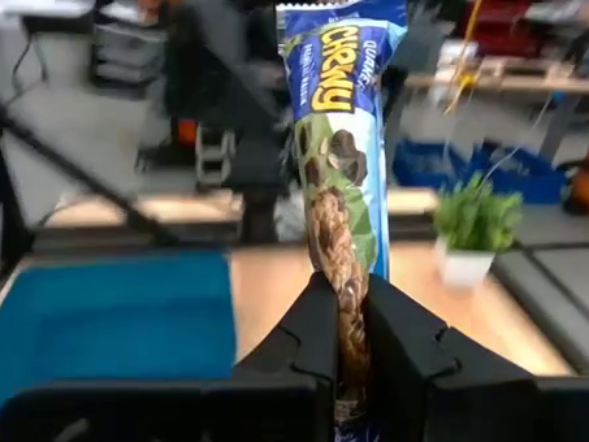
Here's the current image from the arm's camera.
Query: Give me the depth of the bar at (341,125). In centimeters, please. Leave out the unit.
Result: 10.4
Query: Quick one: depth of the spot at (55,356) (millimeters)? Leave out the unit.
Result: 492
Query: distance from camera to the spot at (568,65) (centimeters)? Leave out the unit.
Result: 278.2
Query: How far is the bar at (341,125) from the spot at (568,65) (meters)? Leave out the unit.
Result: 3.426
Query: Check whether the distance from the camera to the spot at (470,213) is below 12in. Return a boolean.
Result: false
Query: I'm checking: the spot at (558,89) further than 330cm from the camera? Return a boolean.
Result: false
